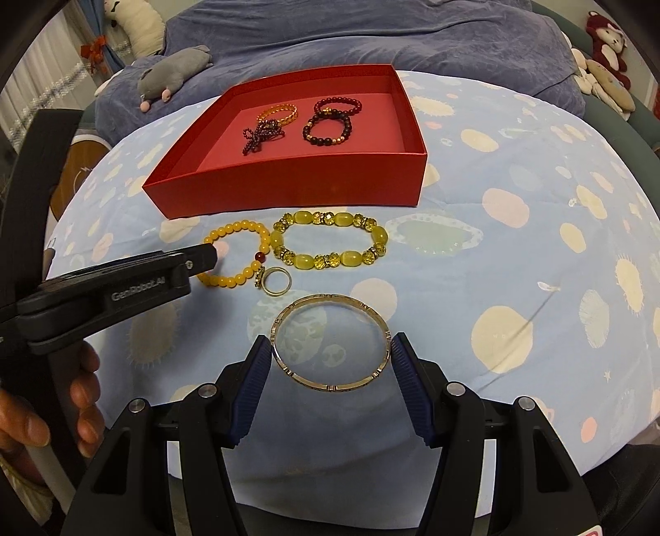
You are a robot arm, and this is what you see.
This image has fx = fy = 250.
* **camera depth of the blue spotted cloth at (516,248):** 156 millimeters
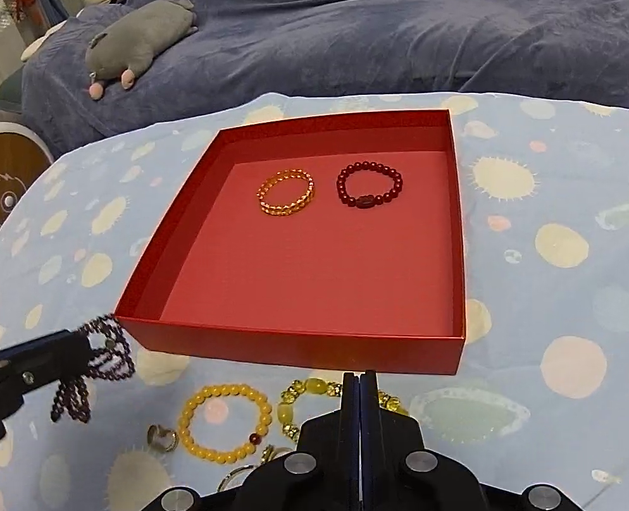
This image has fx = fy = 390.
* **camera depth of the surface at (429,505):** 63 millimeters
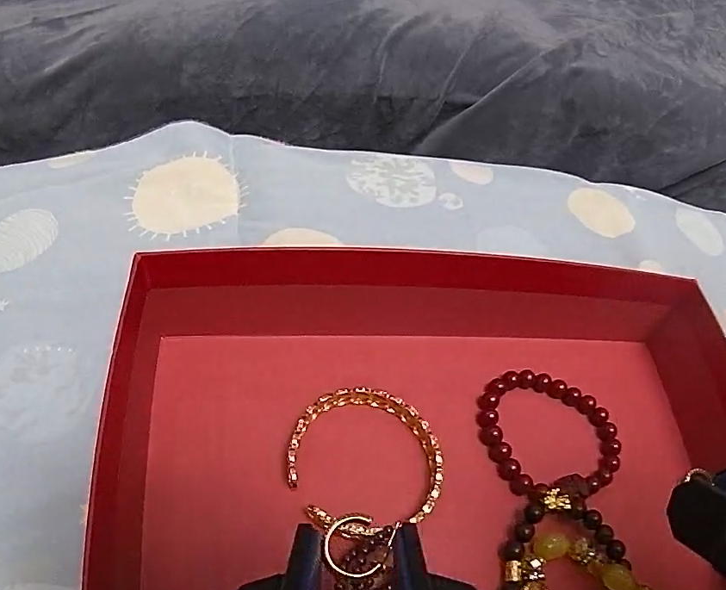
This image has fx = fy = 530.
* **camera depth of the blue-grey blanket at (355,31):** 653 millimeters
